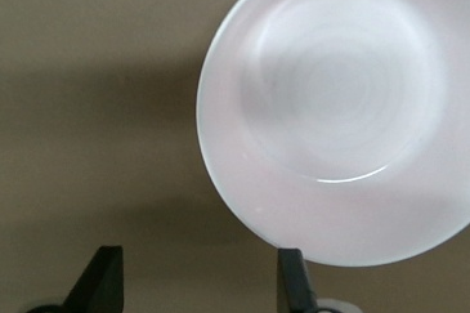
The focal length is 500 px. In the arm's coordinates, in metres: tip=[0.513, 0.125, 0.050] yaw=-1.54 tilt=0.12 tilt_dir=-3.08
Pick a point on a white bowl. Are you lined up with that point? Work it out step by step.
White bowl: pixel (365, 84)
Going straight down, the gripper lands at: (207, 194)
Error right in the picture ≈ 0.069 m
Error up in the picture ≈ 0.050 m
Picture right, in the arm's axes = (cos(yaw), sin(yaw)) = (cos(-1.54), sin(-1.54)) = (0.031, -1.000)
Picture up, in the arm's axes = (-sin(yaw), cos(yaw)) = (1.000, 0.031)
Move = error right × picture right + error up × picture up = 0.069 × (0.031, -1.000) + 0.050 × (1.000, 0.031) = (0.052, -0.067) m
New position = tip + move = (0.513, 0.125) + (0.052, -0.067) = (0.565, 0.058) m
Distance to move = √(0.052² + (-0.067)²) = 0.085 m
Lined up (within 0.02 m)? 0.085 ≥ 0.02, so no
